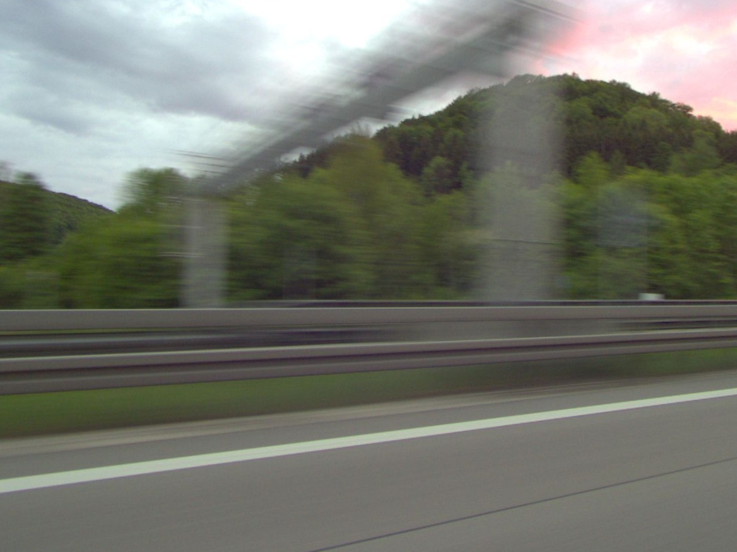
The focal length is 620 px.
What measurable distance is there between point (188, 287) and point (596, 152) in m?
47.8

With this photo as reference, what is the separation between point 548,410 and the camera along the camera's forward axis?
7.18 m

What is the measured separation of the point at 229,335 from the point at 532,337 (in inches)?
182

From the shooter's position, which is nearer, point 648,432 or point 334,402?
point 648,432

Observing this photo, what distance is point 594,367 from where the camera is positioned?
10.1m

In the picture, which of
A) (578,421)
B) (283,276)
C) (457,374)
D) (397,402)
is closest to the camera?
(578,421)

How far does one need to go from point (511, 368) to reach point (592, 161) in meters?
65.2

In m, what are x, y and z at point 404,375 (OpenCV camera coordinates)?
(0.46, 1.25, 8.09)

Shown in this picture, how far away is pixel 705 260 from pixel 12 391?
6636 cm

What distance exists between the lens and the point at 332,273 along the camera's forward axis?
136 ft

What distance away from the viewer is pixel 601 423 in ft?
21.8

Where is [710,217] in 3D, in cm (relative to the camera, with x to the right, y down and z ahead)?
(3374, -556, 6079)

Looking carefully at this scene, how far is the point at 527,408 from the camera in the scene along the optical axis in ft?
23.9

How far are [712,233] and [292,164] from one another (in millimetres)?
57602

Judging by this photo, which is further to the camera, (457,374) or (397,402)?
(457,374)

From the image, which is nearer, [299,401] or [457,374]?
[299,401]

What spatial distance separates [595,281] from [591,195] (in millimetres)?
18232

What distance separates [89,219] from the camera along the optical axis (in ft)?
233

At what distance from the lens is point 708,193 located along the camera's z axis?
228ft

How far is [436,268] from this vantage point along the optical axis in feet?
223

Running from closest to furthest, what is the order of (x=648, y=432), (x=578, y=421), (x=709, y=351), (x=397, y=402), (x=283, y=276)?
(x=648, y=432), (x=578, y=421), (x=397, y=402), (x=709, y=351), (x=283, y=276)

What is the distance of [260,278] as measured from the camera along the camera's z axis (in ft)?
142

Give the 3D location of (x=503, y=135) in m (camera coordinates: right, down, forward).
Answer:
(2.29, -2.30, 10.52)
